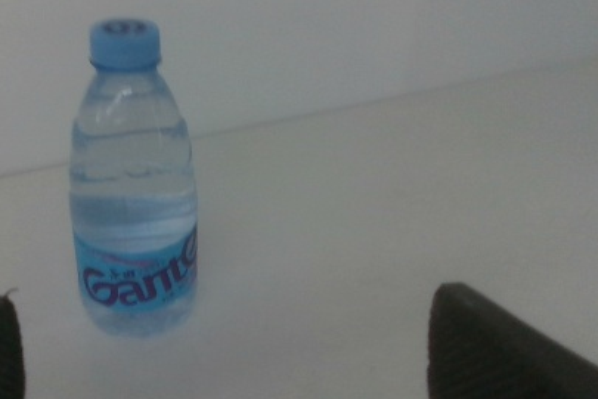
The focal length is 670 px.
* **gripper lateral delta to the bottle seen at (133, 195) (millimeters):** left: 35
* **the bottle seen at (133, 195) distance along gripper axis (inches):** 7.1
